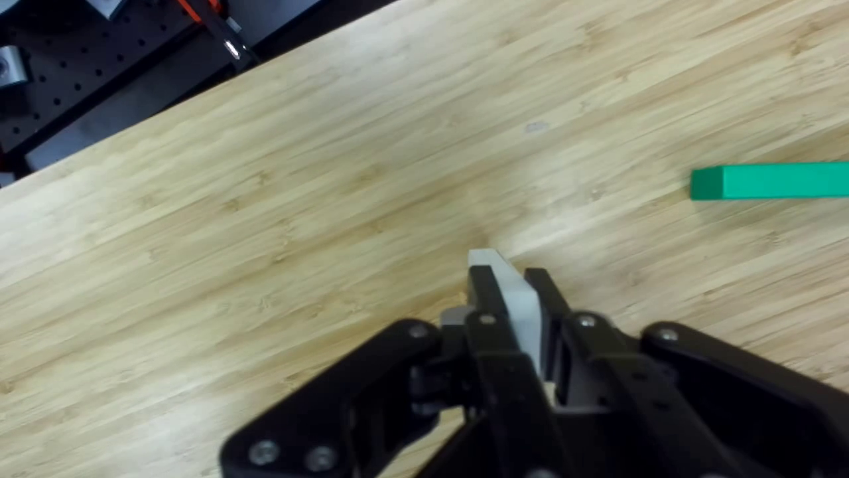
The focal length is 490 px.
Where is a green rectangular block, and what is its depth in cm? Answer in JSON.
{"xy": [797, 180], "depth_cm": 21.0}
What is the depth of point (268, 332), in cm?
26.1
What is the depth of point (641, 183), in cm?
24.3
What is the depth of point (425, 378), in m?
0.118
